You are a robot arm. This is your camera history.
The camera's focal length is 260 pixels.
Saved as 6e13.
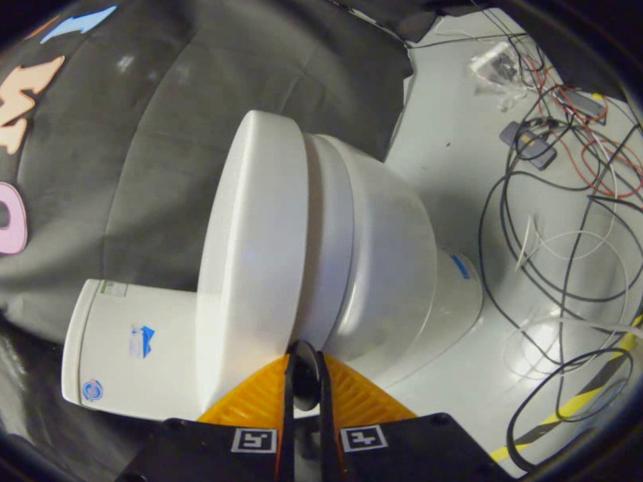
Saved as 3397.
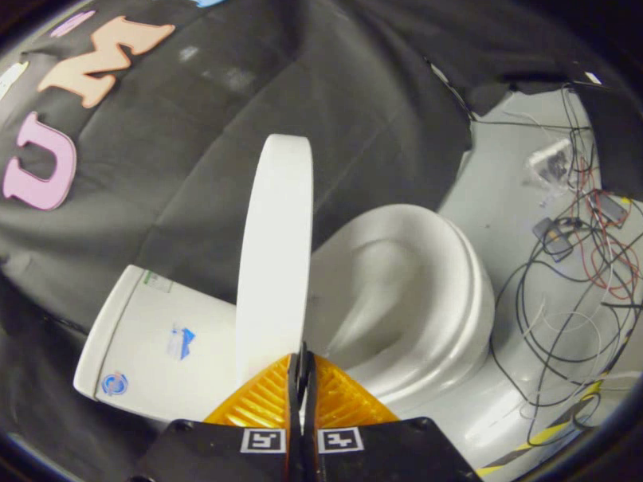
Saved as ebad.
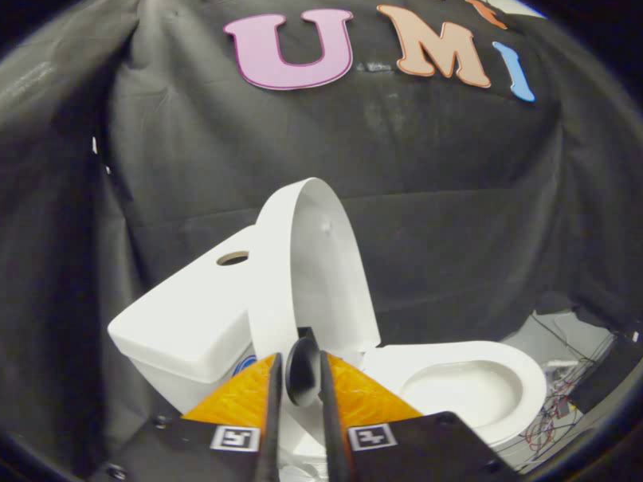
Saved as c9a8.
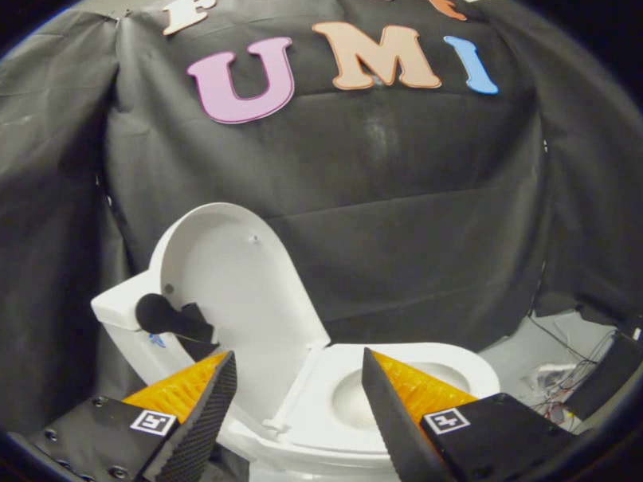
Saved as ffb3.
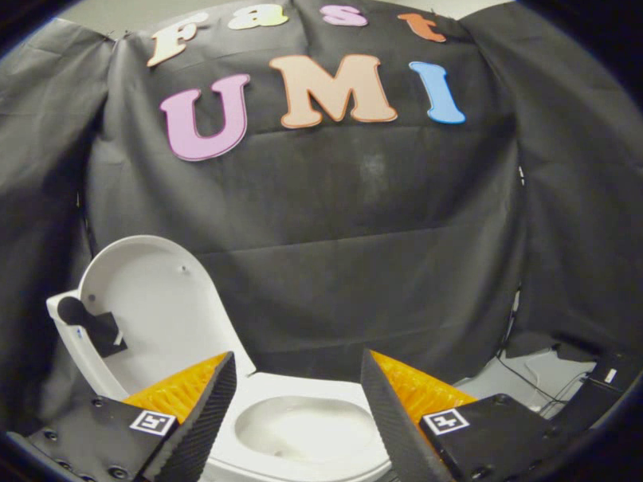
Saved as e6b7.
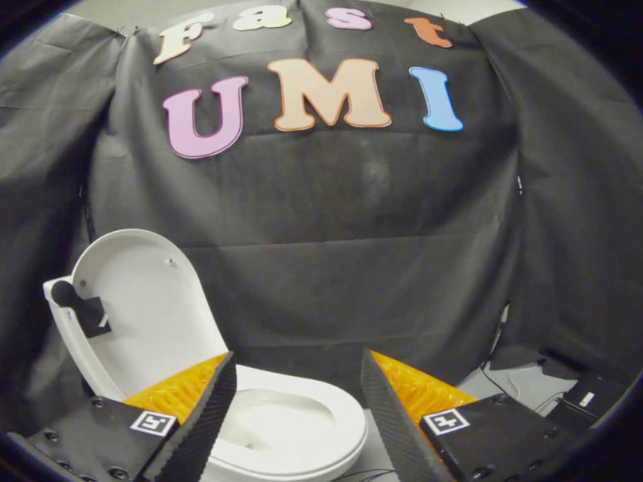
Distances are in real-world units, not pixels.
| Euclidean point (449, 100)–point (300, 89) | 533 mm |
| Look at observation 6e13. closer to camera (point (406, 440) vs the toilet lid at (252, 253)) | point (406, 440) |
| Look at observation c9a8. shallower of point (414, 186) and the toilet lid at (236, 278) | the toilet lid at (236, 278) |
